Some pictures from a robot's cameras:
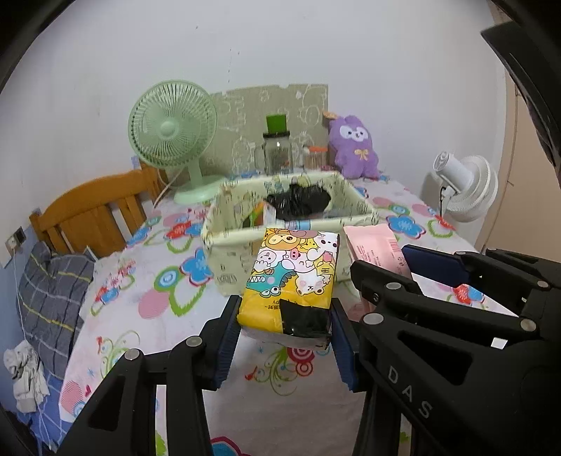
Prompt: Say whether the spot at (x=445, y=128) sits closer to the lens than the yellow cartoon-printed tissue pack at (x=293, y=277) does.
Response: no

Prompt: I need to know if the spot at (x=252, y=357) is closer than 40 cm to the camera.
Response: yes

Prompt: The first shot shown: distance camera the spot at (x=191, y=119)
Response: 37.3 cm

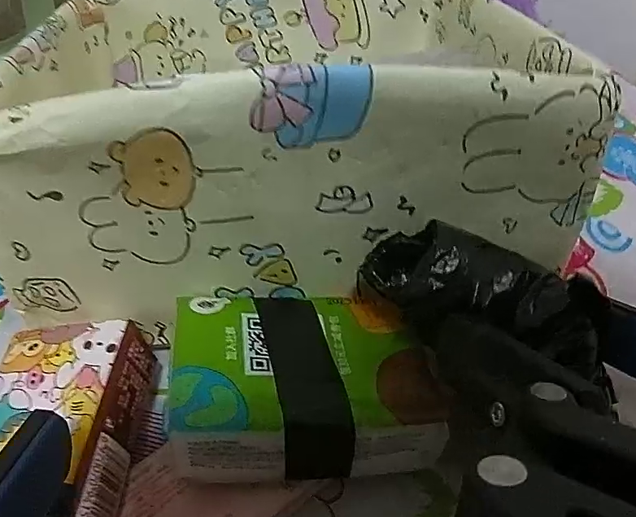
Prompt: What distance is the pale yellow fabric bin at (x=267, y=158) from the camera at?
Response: 12.0 cm

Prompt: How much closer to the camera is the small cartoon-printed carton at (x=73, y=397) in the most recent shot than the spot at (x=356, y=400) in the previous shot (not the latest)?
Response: 3.0 cm

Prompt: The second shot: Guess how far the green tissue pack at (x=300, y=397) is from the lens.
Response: 12.1 cm

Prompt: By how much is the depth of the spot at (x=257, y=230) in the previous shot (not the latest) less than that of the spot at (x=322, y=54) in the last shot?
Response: 3.5 cm

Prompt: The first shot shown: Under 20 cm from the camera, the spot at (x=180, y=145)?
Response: no

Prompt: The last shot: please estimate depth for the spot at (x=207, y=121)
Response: 10.9 cm

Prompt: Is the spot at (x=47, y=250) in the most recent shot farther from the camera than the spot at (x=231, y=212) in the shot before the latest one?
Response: no

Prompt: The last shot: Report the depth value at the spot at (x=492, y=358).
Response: 10.3 cm

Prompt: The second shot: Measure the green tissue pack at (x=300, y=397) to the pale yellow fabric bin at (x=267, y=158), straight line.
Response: 5.9 cm

